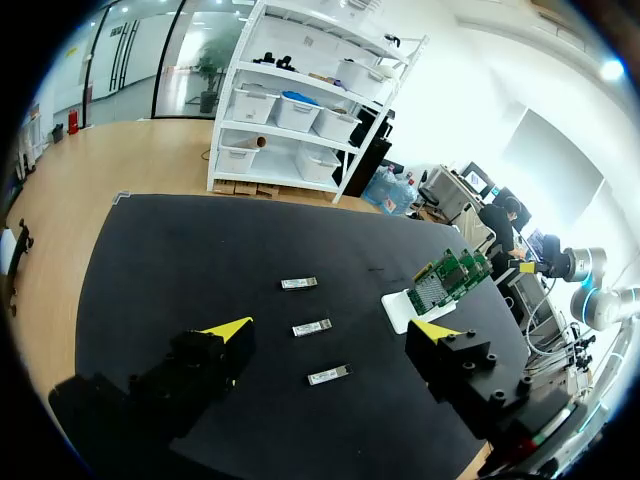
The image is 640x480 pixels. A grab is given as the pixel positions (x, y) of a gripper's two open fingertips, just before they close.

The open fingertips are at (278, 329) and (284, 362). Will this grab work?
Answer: No

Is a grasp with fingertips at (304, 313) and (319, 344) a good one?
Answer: Yes

